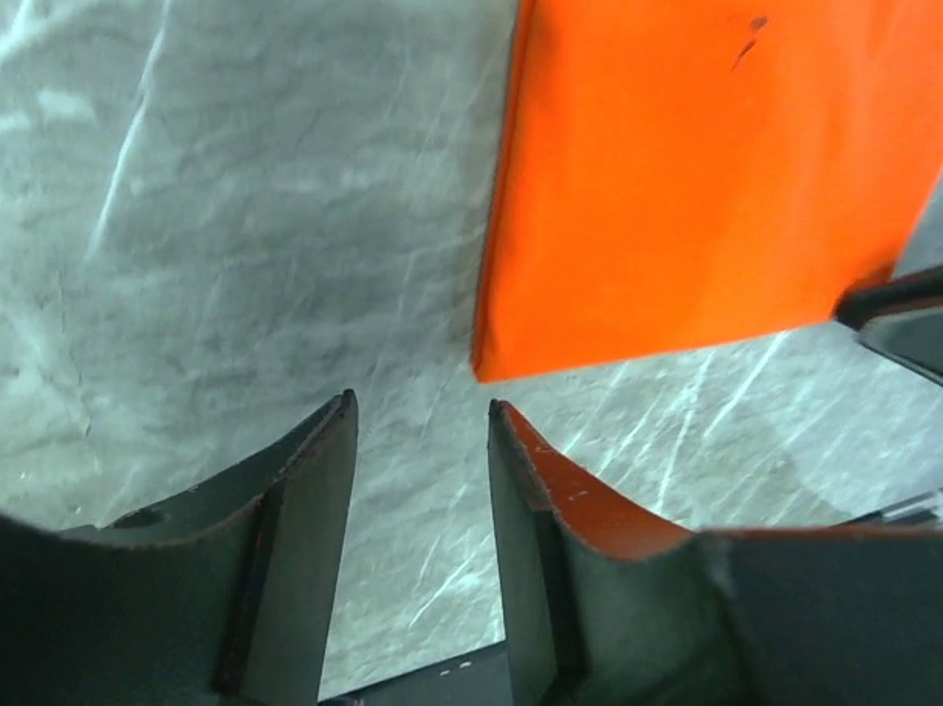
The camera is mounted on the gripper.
> Work out how far the gripper fingertips are from the orange cloth seen at <720, 160>. No need to be exact.
12 cm
